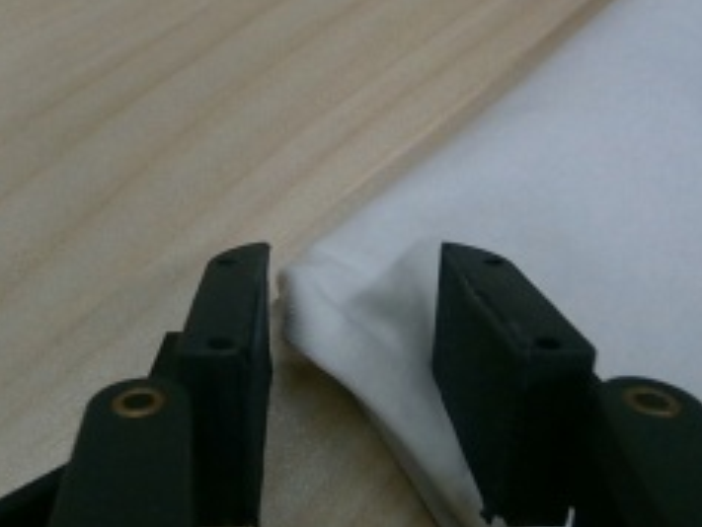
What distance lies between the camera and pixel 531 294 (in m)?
0.081

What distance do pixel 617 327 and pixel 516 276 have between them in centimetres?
2.8

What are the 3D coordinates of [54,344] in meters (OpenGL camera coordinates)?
(-0.051, -0.014, -0.106)

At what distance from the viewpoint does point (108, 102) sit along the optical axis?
12.9 cm

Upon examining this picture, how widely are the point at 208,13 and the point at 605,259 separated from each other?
0.328ft

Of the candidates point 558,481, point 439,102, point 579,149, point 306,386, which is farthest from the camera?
point 439,102

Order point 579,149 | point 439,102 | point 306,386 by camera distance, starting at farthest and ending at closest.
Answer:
point 439,102 > point 579,149 > point 306,386

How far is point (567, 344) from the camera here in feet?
0.234

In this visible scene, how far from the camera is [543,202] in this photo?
11.1 cm

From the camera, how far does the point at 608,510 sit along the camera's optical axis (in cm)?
6.8

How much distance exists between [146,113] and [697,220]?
0.349ft

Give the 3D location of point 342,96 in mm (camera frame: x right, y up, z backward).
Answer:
(-2, 36, -139)

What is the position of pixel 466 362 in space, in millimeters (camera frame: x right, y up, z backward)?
(15, -13, -83)

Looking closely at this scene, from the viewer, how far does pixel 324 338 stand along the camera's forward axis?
9.4cm

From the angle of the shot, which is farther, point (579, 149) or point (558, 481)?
point (579, 149)

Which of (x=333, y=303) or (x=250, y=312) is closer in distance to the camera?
(x=250, y=312)

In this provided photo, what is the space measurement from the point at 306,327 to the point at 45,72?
84mm

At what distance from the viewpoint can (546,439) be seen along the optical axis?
7.3 centimetres

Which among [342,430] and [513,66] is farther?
[513,66]

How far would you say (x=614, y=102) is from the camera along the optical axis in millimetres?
130

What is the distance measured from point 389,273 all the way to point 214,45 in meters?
0.073

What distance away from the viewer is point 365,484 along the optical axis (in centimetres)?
10.4

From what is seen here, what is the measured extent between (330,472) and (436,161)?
56 millimetres
